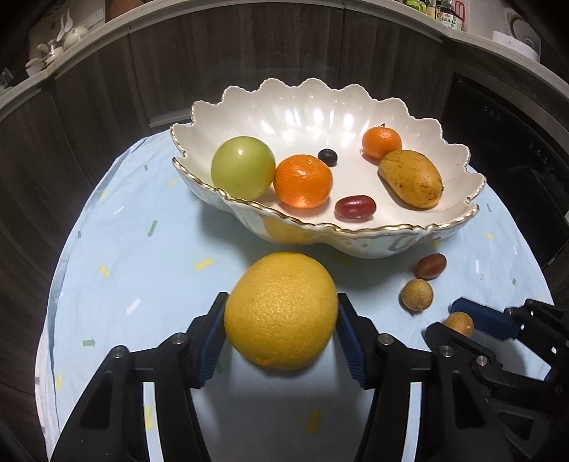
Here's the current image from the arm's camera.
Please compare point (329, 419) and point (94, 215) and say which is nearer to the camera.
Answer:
Point (329, 419)
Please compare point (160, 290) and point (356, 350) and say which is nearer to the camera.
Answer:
Point (356, 350)
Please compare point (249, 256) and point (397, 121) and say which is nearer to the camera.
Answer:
Point (249, 256)
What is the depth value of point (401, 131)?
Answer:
22.2 centimeters
